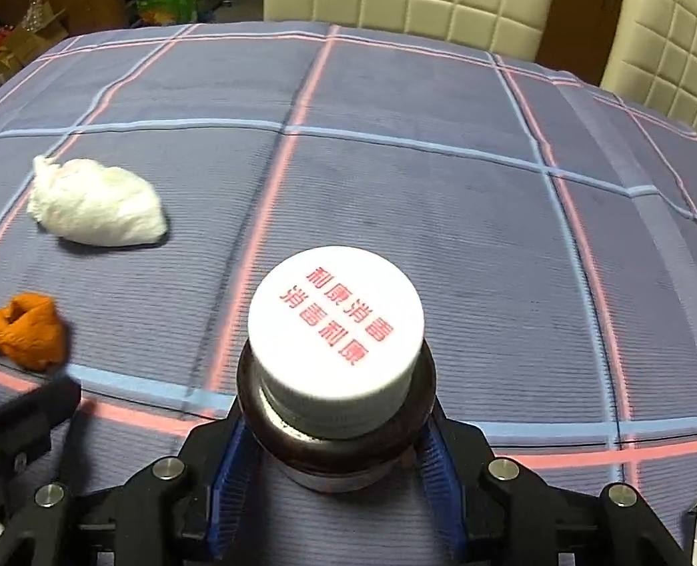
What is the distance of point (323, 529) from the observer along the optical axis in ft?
0.348

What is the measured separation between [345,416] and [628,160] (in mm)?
315

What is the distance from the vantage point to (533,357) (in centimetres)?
14.8

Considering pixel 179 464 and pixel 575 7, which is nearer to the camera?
pixel 179 464

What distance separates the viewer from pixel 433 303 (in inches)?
6.26

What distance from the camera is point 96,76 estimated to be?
0.273 meters

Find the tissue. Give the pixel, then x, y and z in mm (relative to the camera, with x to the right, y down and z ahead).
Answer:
(96, 203), at (-106, -34, 148)

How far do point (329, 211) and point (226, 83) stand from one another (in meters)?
0.153

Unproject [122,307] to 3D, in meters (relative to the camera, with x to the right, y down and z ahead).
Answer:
(-0.089, 0.009, 0.145)

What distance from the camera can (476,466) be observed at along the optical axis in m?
0.078

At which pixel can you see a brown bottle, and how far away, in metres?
(337, 447), 0.075 metres

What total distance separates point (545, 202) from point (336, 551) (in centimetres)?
19.7

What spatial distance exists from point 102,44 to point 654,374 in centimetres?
52.9

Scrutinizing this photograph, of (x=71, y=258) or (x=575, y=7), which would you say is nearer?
(x=71, y=258)

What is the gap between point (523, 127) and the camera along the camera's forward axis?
25.7 cm

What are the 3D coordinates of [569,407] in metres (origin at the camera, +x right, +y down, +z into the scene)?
(0.085, 0.047, 0.136)

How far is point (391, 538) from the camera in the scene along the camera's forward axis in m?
0.106

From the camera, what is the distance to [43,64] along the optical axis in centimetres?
30.7

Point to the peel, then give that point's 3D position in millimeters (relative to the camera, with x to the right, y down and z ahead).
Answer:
(24, 329), at (-117, 16, 114)

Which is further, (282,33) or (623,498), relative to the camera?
(282,33)
